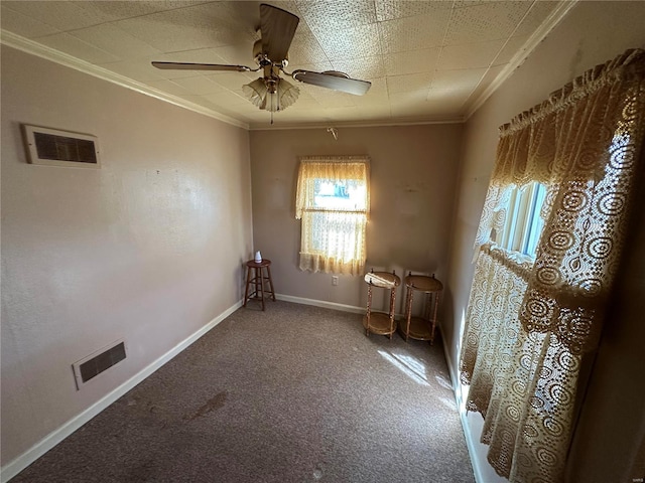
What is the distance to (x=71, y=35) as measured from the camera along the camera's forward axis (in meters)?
1.29

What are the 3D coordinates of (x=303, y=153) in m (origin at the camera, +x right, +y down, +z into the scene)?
(-0.24, -1.11, 3.15)

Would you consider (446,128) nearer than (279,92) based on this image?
No

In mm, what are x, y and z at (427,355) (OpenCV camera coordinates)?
(1068, 1160, 2533)

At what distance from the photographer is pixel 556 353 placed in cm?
78

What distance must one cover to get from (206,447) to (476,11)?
8.93 feet

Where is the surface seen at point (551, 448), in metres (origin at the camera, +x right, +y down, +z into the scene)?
(0.73, 0.66, 0.79)

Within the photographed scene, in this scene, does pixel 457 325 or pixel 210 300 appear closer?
pixel 457 325

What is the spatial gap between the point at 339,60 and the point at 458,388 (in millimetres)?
2500

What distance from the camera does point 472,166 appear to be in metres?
2.17

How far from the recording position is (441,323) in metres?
2.89

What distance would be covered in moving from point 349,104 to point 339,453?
8.75ft

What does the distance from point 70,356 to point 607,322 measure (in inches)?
107

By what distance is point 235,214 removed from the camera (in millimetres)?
3211

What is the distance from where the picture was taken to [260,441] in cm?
164

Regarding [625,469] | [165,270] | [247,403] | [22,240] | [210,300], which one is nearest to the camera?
[625,469]

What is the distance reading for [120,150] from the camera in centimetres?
184

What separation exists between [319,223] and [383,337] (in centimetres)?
155

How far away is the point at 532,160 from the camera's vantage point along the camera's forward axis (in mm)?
1049

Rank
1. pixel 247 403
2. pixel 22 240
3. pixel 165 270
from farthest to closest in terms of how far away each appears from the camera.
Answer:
pixel 165 270 > pixel 247 403 > pixel 22 240

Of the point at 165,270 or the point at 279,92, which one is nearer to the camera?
the point at 279,92

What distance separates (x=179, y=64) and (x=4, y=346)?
69.8 inches

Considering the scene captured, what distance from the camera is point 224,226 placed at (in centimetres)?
304
